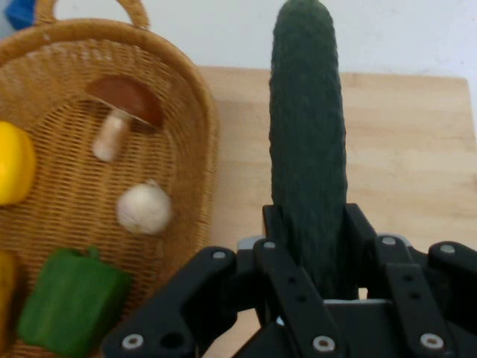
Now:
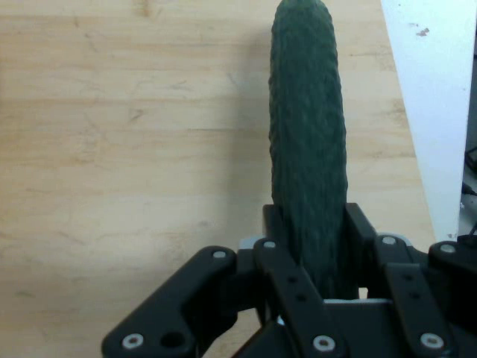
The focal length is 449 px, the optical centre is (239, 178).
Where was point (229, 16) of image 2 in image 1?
[353, 104]
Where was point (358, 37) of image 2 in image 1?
[449, 124]
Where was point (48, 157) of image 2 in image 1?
[236, 202]
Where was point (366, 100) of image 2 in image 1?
[452, 173]
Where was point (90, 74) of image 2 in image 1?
[260, 146]
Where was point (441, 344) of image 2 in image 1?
on the gripper
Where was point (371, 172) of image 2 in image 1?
[453, 228]
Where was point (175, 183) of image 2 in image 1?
hidden
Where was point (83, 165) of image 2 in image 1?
[257, 209]
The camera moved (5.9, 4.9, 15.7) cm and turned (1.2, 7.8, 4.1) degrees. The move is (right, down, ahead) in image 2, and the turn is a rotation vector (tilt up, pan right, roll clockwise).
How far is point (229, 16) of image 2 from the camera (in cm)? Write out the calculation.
Same point in image 1: (353, 104)
Lens distortion: small
Without the rotation = (353, 104) rotated by (-1.2, -7.8, -4.1) degrees = (284, 110)
Parallax in y = 110 - 16 = 94 px
Pixels from centre = 110 - 178 = -68 px
Depth = (focal length · move down - pixels from centre · move ahead) / parallax = (449 · 4.9 - (-68) · 15.7) / 94 = (2200.1 - (-1067.6)) / 94 = 3267.7 / 94 = 34.8 cm
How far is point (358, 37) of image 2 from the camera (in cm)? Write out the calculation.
Same point in image 1: (449, 124)
Lens distortion: small
Without the rotation = (449, 124) rotated by (-1.2, -7.8, -4.1) degrees = (374, 124)
Parallax in y = 124 - 37 = 87 px
Pixels from centre = 124 - 178 = -54 px
Depth = (focal length · move down - pixels from centre · move ahead) / parallax = (449 · 4.9 - (-54) · 15.7) / 87 = (2200.1 - (-847.8)) / 87 = 3047.9 / 87 = 35.0 cm
